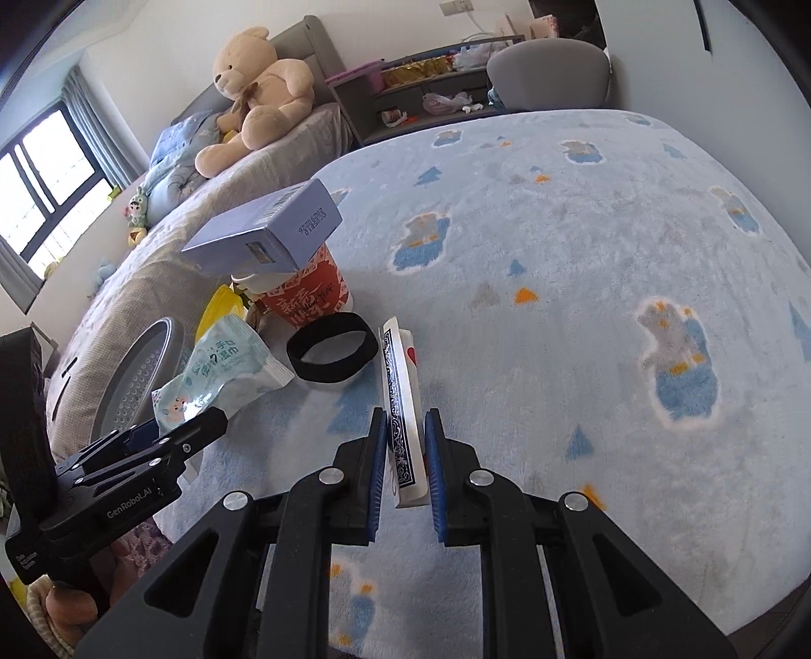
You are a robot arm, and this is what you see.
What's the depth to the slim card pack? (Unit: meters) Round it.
0.12 m

